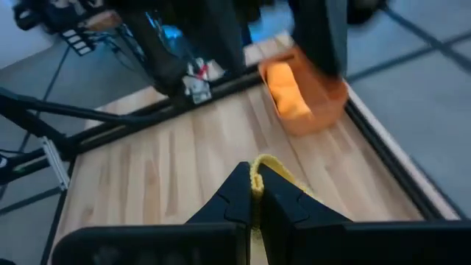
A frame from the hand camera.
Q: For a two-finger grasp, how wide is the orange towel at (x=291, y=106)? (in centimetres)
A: 6.0 centimetres, roughly.
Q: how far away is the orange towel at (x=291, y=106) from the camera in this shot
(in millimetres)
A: Close to 485 millimetres.
